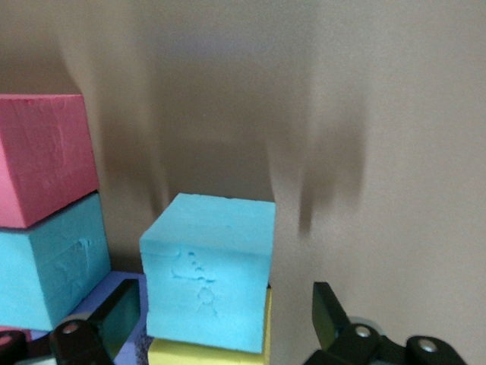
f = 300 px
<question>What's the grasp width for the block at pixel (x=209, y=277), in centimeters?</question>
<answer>Roughly 5.8 centimeters</answer>
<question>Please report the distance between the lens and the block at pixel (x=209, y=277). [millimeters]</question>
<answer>Roughly 133 millimeters</answer>
